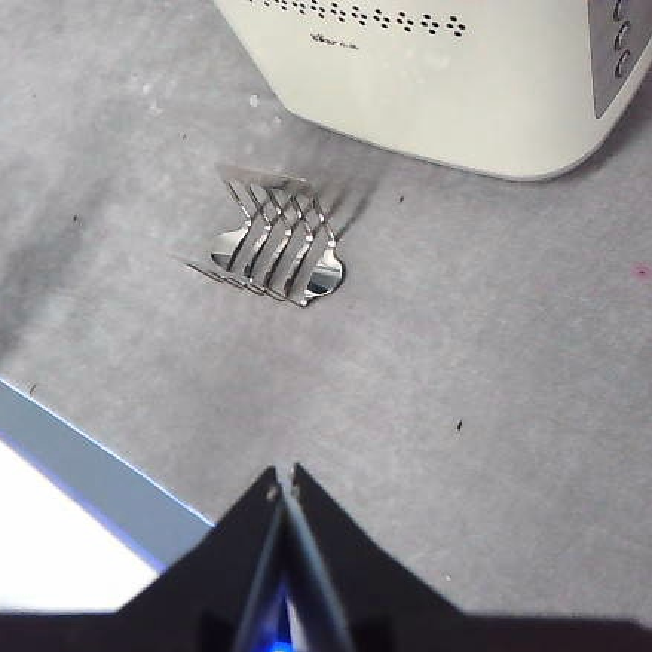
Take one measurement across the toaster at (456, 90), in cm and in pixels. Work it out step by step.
True size ≈ 23.3 cm
Endpoints: (272, 90), (636, 90)
Size in pixels = 636 − 272 = 364 px
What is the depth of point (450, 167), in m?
0.457
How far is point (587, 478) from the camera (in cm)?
35.7
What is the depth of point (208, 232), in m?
0.533
